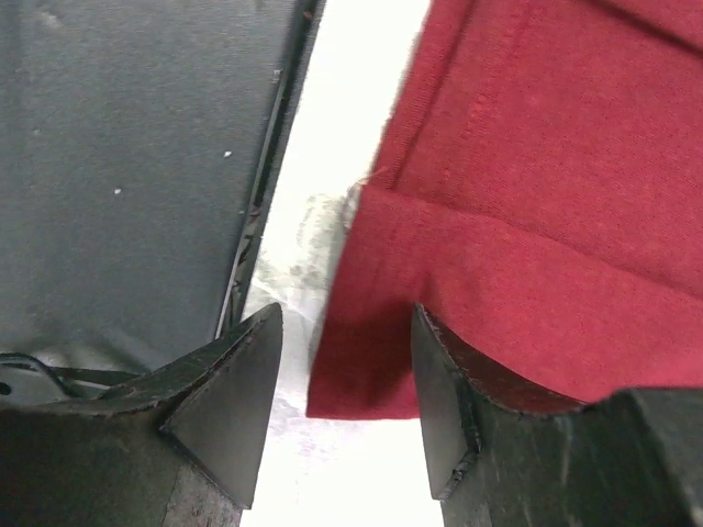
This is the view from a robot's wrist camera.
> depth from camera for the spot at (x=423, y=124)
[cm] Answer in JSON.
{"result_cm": 13.2}
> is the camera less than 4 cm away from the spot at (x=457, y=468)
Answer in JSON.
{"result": false}
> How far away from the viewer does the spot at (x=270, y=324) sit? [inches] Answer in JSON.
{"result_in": 5.1}
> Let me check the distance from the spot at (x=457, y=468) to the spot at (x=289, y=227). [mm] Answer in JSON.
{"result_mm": 92}
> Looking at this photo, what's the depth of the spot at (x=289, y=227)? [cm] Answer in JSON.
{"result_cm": 14.3}
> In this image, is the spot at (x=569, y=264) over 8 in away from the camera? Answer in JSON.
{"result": false}
